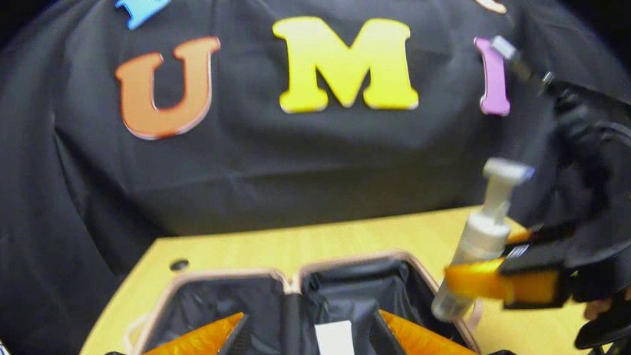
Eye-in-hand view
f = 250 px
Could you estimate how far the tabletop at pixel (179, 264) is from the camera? The tabletop at pixel (179, 264) lies at roughly 18.4 inches from the camera.
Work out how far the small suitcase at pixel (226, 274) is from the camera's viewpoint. The z-distance from the camera to the small suitcase at pixel (226, 274) is 14.6 inches.
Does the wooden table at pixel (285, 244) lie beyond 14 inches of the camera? yep
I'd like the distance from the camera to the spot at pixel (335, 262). The estimated depth of the spot at pixel (335, 262) from the camera is 16.0 inches.
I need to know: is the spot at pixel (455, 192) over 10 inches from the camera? yep
